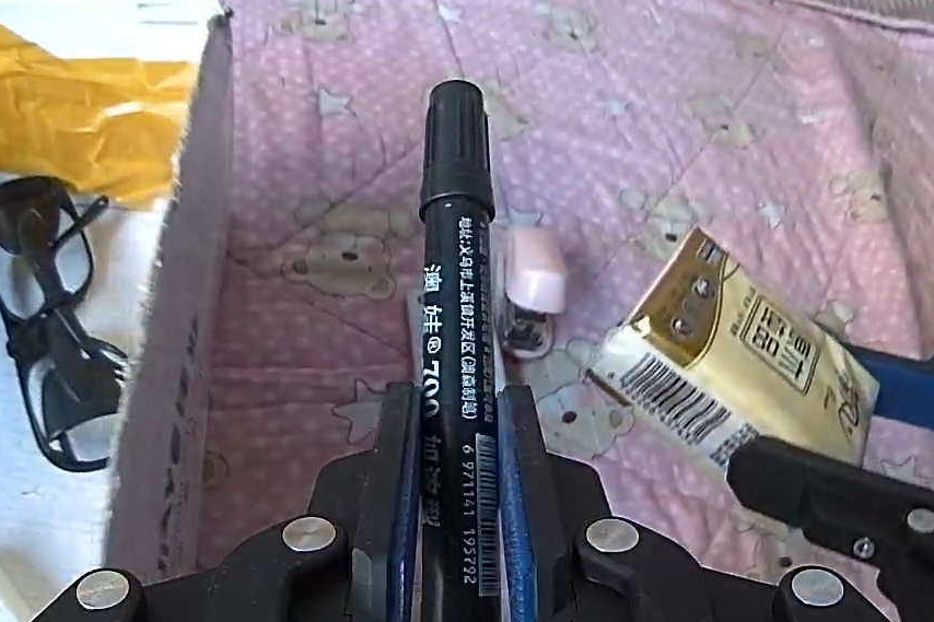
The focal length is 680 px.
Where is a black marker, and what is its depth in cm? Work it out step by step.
Location: (457, 410)
Endpoints: (422, 406), (495, 405)
Size in the image = sqrt((495 - 422)^2 + (406 - 405)^2) = 73 px
True size: about 1.3 cm
Distance = focal length * true size / size in the image = 680 * 1.3 / 73 = 12.1 cm
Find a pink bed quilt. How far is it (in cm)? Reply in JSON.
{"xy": [857, 159], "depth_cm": 43.0}
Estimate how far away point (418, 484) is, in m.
0.103
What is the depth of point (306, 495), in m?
0.239
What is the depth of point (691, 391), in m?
0.142
